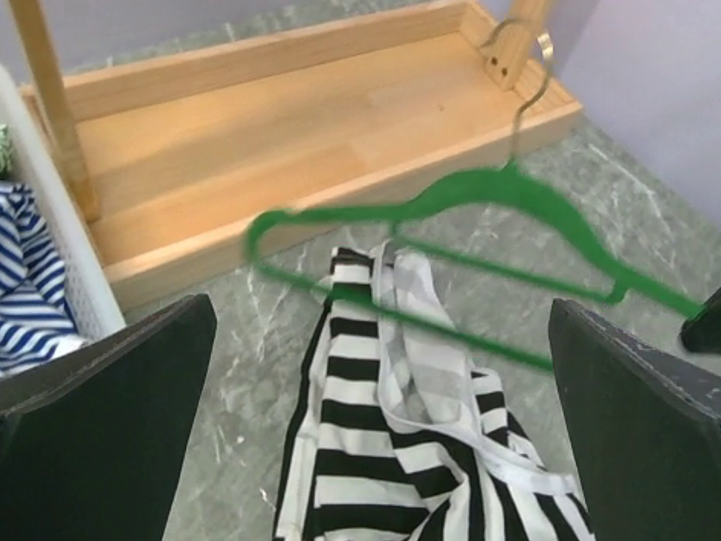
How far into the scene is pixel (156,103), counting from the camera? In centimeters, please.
64.5 centimeters

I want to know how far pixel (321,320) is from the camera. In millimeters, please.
546 millimeters

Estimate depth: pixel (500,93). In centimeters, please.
75.7 centimeters

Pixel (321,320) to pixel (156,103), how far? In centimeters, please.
30.5 centimeters

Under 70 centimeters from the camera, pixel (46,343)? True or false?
true

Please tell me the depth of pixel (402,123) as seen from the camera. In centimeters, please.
69.6 centimeters

